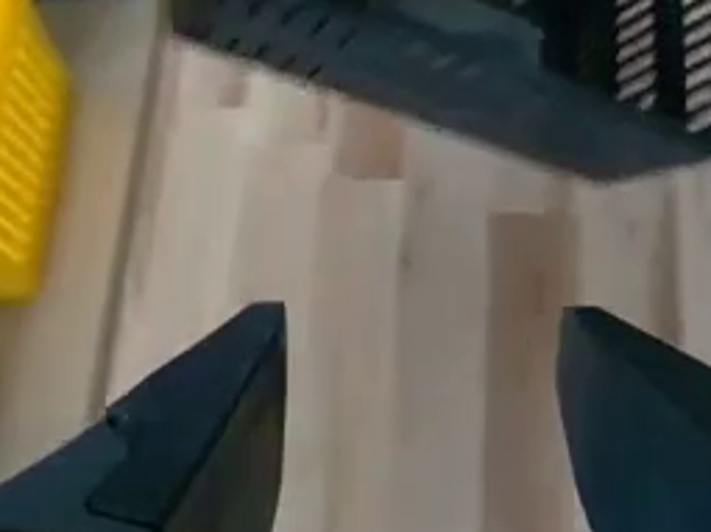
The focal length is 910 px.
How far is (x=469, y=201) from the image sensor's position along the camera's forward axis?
456mm

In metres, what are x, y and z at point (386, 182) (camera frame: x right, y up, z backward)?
(0.016, 0.044, -0.471)

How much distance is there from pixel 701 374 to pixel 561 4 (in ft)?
0.802

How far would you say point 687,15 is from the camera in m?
0.260

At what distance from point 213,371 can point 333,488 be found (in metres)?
0.359

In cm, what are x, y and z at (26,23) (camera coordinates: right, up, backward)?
(-11.2, 8.3, -30.1)

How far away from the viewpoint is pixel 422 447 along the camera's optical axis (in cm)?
42.6

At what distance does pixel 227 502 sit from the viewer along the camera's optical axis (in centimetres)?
7.4

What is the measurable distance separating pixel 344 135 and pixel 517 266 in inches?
4.68

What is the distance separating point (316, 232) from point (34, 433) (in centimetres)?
19.9

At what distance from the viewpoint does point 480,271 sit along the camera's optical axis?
1.456 feet

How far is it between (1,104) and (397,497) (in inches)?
9.71

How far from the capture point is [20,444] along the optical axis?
0.308m

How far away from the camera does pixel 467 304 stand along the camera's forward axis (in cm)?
44.1

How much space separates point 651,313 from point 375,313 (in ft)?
0.428

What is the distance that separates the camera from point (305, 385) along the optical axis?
449mm

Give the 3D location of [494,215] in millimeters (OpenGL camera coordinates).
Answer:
(69, 26, -450)

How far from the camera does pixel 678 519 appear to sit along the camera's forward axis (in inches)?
3.07
